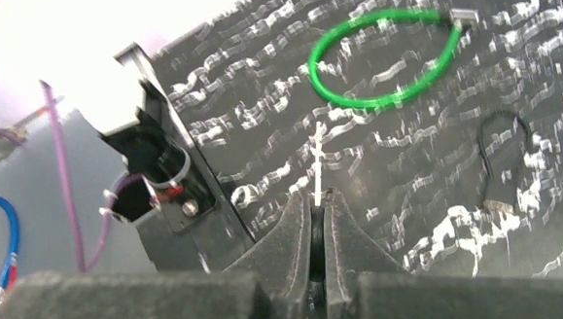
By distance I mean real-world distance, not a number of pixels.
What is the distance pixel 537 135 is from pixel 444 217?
153 mm

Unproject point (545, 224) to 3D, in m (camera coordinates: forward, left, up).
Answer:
(0.421, -0.279, -0.069)

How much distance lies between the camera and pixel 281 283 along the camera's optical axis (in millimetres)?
73

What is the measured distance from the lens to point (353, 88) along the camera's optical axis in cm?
60.1

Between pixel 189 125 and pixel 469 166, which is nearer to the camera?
pixel 469 166

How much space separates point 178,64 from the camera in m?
0.75

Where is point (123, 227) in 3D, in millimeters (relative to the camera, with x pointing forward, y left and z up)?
(605, 214, -92)

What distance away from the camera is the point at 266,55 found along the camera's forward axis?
0.69 metres

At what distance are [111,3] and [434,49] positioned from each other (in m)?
0.55

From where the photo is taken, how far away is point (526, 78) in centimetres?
51.5

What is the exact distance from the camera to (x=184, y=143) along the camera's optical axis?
0.64m

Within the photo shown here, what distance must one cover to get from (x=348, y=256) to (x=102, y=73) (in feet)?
1.39

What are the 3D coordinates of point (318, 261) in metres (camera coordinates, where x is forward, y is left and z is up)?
(0.091, -0.008, -0.022)

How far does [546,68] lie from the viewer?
1.682 feet

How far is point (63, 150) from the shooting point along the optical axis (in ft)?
2.40

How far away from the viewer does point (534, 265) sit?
40.5cm

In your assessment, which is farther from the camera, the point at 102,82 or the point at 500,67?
the point at 500,67

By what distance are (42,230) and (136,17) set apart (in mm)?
391

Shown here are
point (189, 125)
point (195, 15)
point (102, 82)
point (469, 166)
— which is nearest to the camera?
point (102, 82)

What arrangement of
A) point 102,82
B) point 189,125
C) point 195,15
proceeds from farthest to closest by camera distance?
point 195,15
point 189,125
point 102,82

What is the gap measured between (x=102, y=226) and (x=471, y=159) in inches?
19.73

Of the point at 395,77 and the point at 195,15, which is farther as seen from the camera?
the point at 195,15

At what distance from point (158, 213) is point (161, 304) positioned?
1.928 ft
